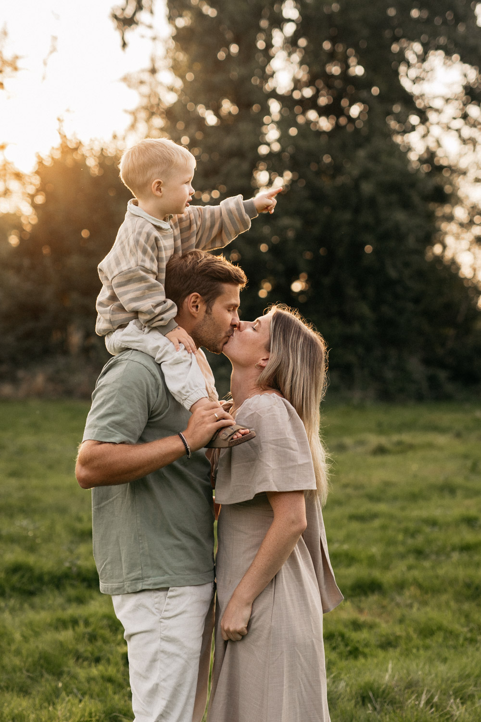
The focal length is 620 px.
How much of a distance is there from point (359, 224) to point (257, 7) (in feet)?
26.0

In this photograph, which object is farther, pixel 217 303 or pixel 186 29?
pixel 186 29

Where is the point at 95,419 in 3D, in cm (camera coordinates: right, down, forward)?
(-52, 21, 222)

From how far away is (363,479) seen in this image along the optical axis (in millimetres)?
9602

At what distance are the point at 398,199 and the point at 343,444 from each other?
11919 millimetres

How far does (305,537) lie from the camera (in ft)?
8.64

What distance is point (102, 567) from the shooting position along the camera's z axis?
2.39 meters

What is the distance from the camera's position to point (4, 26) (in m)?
10.2

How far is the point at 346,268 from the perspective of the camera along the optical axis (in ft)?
74.6

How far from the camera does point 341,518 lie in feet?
25.2

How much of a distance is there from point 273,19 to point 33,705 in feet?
72.8

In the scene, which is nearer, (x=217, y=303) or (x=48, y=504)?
(x=217, y=303)

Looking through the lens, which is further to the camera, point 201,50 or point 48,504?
point 201,50

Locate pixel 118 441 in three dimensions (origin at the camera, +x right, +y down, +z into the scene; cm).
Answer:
(-42, 28, 217)

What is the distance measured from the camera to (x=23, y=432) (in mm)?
13195

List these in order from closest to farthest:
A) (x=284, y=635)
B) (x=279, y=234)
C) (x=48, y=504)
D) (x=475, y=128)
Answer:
1. (x=284, y=635)
2. (x=48, y=504)
3. (x=279, y=234)
4. (x=475, y=128)

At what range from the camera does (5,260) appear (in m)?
21.7

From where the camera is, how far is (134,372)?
7.54 feet

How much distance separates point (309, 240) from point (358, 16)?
7427mm

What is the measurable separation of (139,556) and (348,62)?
23.4m

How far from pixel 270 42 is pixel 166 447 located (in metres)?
22.0

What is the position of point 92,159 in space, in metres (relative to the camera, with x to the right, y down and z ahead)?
(-5.11, -6.98, 21.61)

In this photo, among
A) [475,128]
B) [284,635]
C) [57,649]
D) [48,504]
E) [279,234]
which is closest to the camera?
[284,635]
